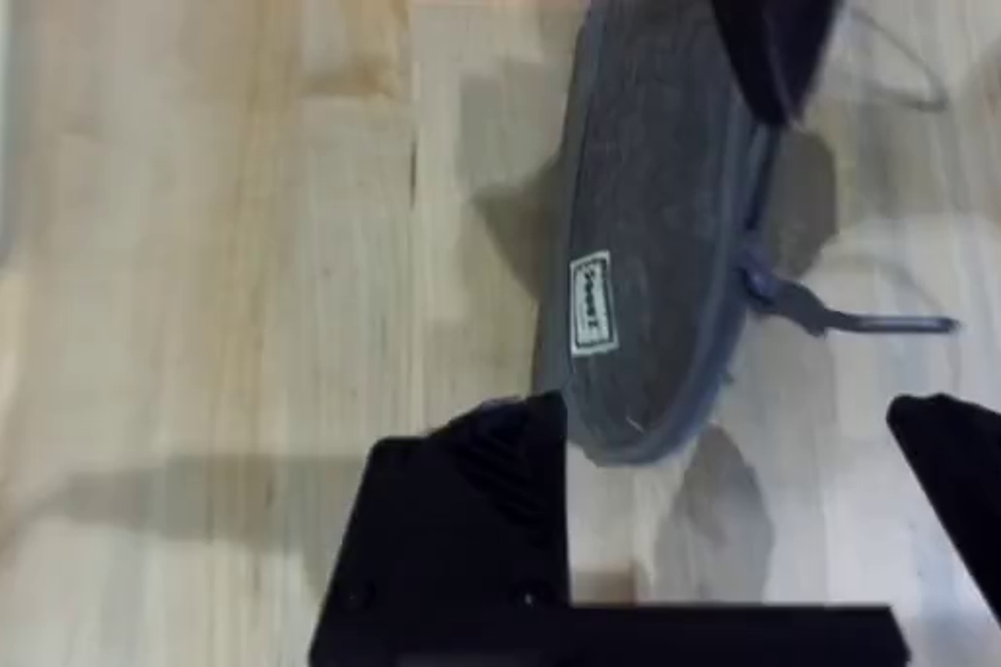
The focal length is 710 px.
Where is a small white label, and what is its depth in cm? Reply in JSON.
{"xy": [595, 333], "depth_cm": 26.0}
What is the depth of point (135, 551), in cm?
25.0
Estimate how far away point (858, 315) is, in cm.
34.5
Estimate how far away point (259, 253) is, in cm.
28.1
